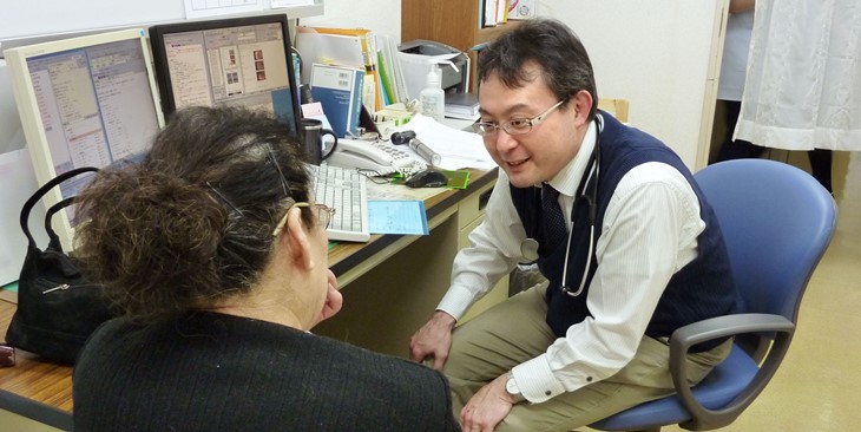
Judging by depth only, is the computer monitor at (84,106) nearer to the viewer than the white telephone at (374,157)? Yes
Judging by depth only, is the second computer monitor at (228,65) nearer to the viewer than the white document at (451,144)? Yes
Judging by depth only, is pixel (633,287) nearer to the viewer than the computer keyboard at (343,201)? Yes
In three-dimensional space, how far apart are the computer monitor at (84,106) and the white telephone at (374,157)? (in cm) 69.2
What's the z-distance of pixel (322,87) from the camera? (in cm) 263.5
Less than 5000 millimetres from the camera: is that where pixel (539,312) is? Yes
